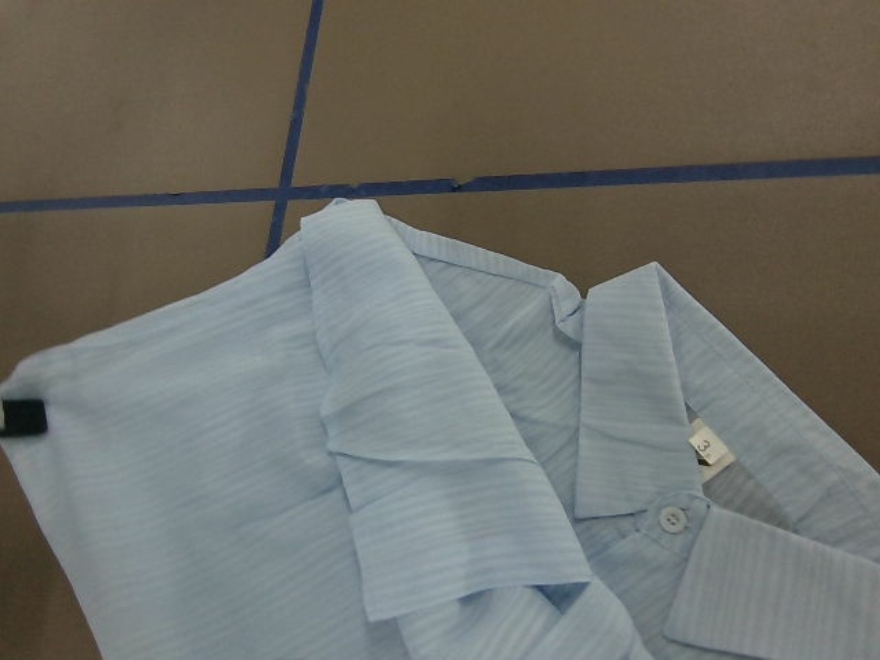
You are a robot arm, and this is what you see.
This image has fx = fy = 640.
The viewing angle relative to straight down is 25°.
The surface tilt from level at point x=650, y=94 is 0°.
